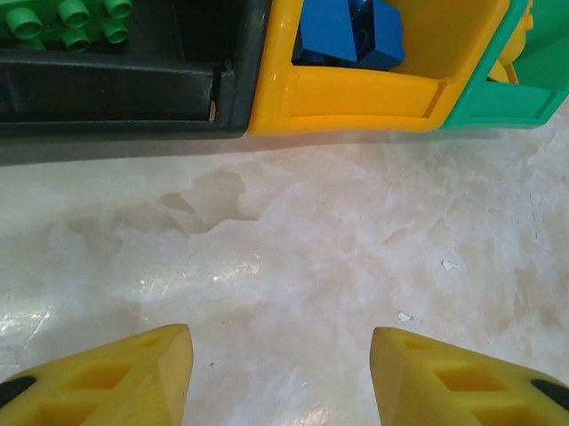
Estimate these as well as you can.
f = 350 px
> In a depth map from this camera where larger values mean farther, would the green lego at [38, 24] have a larger value than the blue lego at [378, 28]?
a. no
b. yes
a. no
> Would pulling the blue lego at [378, 28] toward the green lego at [38, 24] mean dragging it to the right in the image?
a. yes
b. no
b. no
> Which way must the camera pan, left or right, for the orange bin at [447, 33] to leave the frame without ever passing the middle?
a. left
b. right
a. left
> On a mirror-reversed display of this view, which side of the green lego at [38, 24] would the blue lego at [378, 28] show up on, right or left?
a. right
b. left
b. left
> If the only one of the green lego at [38, 24] and the blue lego at [378, 28] left unmoved is the one nearest the lens, is the green lego at [38, 24] left unmoved?
a. yes
b. no
a. yes
